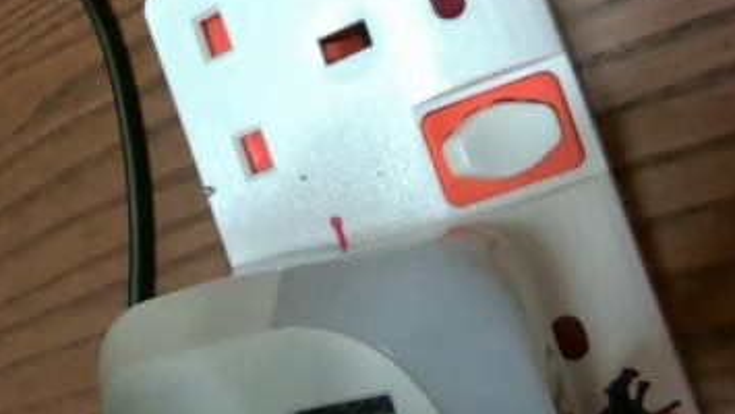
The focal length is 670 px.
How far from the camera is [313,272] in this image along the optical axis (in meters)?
0.089

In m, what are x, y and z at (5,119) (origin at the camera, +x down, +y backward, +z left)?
(-0.024, -0.167, 0.097)

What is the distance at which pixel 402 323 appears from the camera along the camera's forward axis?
8.0 cm

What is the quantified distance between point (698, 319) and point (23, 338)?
0.530 feet

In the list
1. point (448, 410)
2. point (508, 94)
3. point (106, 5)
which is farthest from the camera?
point (106, 5)

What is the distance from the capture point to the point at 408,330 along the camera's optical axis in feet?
0.262

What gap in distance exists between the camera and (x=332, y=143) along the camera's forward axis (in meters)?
0.113

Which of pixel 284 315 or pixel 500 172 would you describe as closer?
pixel 284 315

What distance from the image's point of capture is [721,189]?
12.0 cm

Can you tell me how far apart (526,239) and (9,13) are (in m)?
0.141

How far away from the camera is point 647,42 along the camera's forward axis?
120 mm

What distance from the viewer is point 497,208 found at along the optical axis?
107mm

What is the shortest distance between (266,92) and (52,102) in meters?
0.078

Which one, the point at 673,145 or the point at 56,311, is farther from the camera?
the point at 56,311

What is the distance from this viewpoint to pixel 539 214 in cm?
10.7

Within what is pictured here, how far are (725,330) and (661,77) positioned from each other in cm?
4.4

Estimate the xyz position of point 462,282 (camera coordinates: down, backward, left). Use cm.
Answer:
(0.9, -8.3, -1.1)

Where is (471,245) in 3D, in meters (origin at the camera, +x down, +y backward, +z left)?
(0.005, -0.088, -0.013)

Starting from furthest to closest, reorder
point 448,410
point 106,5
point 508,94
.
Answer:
point 106,5
point 508,94
point 448,410

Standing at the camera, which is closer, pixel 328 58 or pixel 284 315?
pixel 284 315

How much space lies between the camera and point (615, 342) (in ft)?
0.353

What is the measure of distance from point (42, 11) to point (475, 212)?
0.399 ft

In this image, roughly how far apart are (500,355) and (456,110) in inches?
1.64
